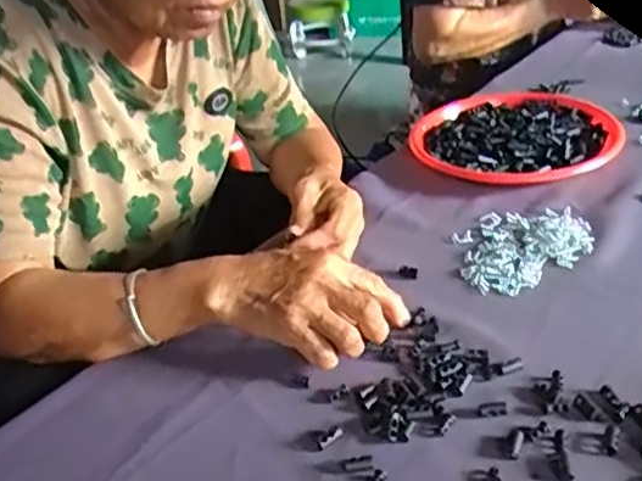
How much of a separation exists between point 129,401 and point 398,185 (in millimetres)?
369

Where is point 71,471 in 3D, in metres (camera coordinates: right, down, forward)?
(-0.168, 0.155, 0.467)

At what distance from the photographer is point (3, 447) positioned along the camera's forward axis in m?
0.501

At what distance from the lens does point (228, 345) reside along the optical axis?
1.788 feet

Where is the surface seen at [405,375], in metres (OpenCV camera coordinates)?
(0.061, 0.098, 0.499)

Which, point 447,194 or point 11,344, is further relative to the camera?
point 447,194

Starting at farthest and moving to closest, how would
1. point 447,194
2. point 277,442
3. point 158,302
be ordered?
point 447,194 > point 158,302 > point 277,442

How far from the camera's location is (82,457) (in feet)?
1.570

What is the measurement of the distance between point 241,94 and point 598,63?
0.553m

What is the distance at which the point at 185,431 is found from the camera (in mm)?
490

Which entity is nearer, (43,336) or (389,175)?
(43,336)

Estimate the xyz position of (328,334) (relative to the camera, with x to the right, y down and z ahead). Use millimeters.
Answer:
(5, 66, 483)

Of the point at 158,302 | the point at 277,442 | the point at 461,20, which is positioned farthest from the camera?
the point at 461,20

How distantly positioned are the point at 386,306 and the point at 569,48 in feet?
2.431

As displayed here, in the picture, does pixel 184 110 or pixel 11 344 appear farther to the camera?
pixel 184 110

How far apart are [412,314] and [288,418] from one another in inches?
5.19

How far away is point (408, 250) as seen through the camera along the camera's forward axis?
641mm

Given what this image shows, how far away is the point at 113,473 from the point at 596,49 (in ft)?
3.100

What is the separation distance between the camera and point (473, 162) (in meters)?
0.742

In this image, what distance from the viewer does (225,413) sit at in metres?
0.500

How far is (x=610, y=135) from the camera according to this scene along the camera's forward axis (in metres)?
0.767

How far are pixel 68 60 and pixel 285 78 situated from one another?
27.0 centimetres

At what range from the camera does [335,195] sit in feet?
2.036
